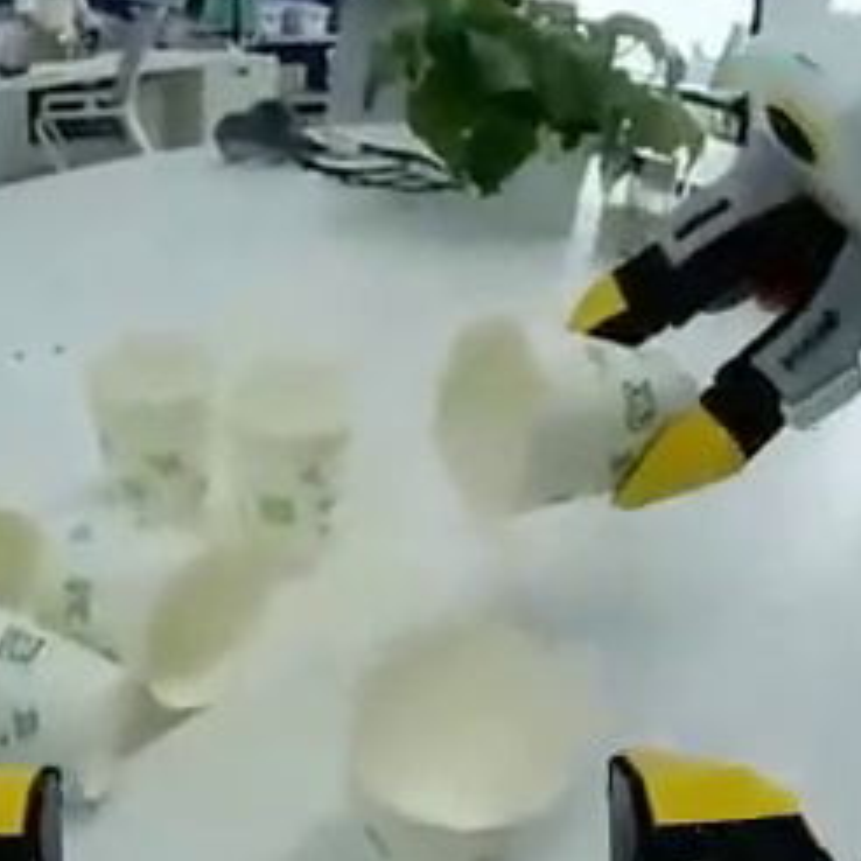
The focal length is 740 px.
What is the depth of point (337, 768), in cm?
26.7
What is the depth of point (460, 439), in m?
0.256
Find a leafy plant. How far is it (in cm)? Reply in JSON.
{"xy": [512, 78], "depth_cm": 67.8}
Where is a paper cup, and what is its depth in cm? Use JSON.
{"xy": [544, 411], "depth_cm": 22.5}
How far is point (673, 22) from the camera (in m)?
4.169
